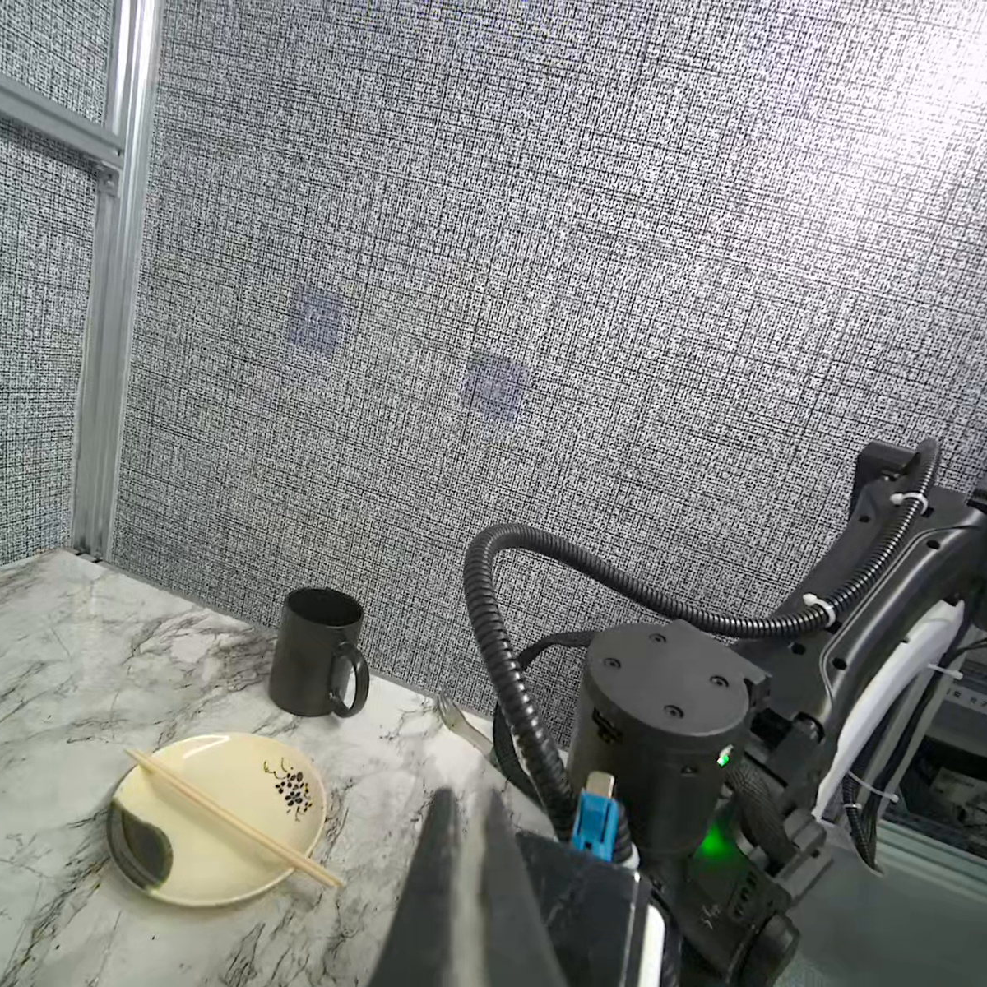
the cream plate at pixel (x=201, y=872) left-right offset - Left: 16.8 centimeters.
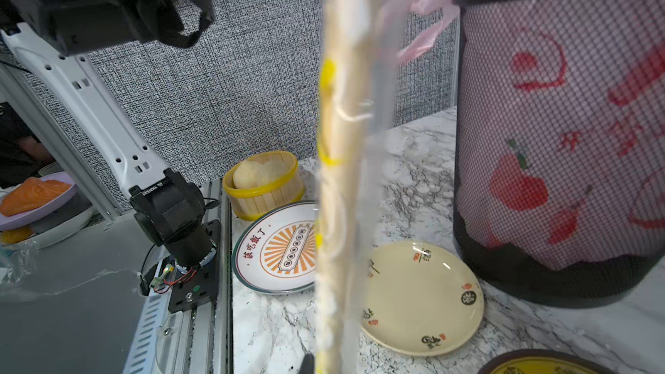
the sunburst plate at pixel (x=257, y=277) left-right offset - Left: 10.2 centimeters.
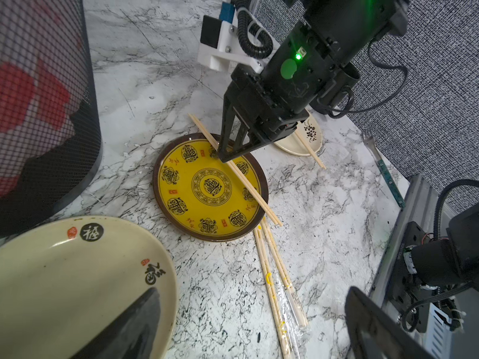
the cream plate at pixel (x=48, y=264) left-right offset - Left: 16.7 centimeters.
